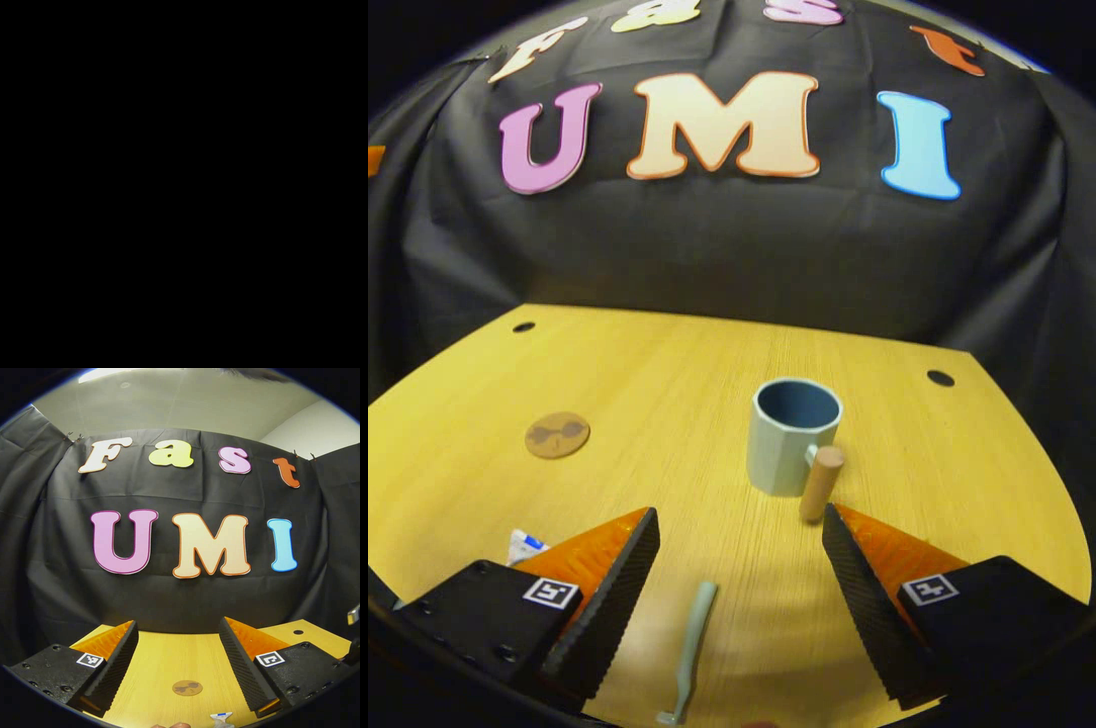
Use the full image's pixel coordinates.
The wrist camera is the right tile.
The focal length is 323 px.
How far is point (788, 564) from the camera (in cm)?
22.6
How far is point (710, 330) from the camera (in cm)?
63.6
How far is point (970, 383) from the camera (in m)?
0.515
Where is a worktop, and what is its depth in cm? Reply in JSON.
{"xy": [662, 405], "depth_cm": 41.4}
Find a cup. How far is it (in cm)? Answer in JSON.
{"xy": [791, 435], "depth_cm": 24.4}
